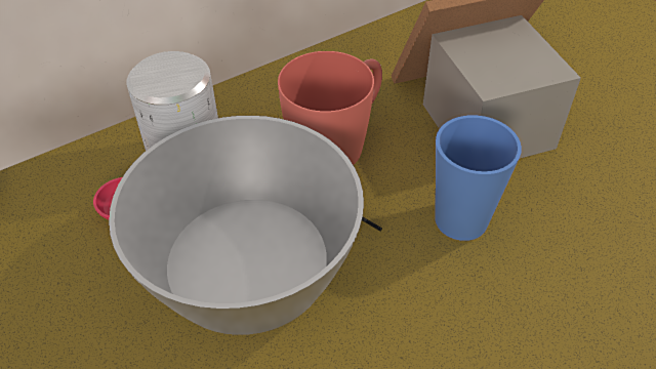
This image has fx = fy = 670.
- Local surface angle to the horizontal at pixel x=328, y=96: 83°
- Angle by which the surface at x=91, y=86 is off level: 90°
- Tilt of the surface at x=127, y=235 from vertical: 16°
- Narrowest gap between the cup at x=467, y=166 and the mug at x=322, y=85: 8 centimeters
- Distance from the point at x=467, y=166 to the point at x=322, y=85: 17 centimeters
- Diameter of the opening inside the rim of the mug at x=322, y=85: 9 centimeters
